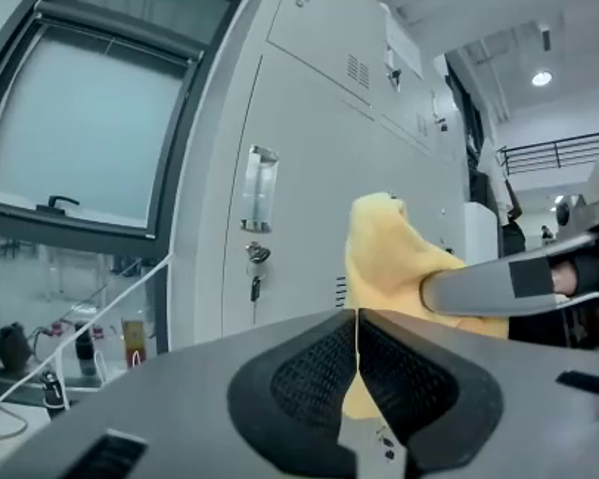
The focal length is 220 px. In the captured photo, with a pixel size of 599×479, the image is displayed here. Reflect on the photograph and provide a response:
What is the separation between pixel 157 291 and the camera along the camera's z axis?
84.1 cm

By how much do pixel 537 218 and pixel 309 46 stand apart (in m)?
8.122

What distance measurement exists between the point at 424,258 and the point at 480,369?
0.084 m

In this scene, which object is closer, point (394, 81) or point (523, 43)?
point (394, 81)

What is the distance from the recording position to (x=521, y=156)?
3.993 meters

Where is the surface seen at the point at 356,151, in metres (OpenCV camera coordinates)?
(0.102, -0.165, 0.384)

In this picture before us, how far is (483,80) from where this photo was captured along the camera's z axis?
3.258 meters

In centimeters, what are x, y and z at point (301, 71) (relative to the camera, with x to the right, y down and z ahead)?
(-0.9, -27.4, 31.0)

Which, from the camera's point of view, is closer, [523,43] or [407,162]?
[407,162]

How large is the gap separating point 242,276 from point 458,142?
0.993 m

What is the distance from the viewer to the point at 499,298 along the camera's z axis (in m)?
0.093

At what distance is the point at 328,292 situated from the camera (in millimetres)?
356

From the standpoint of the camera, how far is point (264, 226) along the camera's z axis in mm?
295

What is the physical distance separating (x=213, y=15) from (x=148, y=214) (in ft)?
3.928

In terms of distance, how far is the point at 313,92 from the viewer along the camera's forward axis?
325 millimetres

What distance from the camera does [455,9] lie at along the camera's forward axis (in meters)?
0.847

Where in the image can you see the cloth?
(387, 268)
